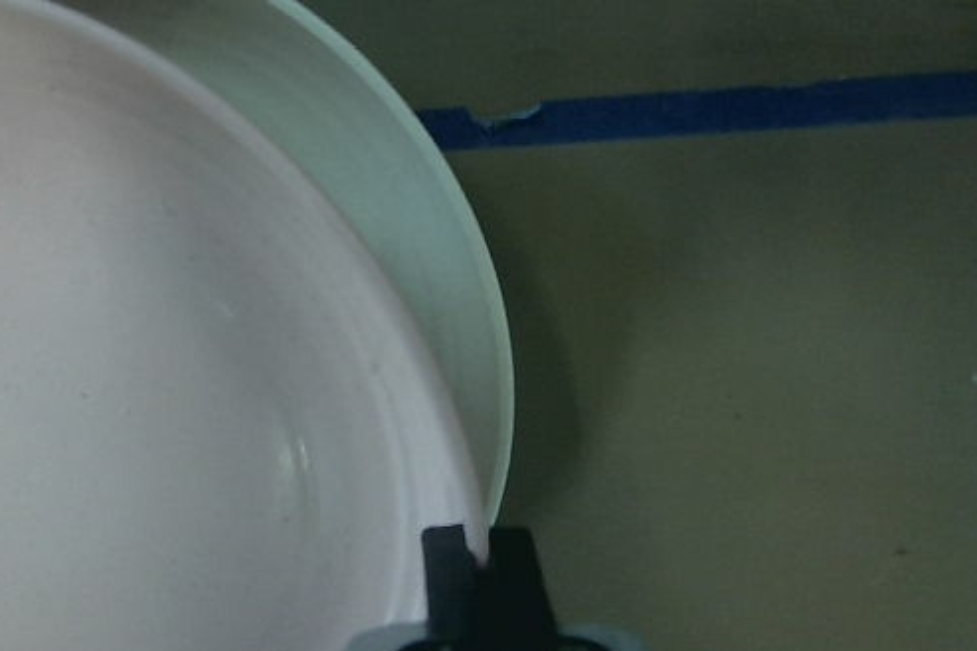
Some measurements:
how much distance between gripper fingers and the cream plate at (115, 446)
0.087 meters.
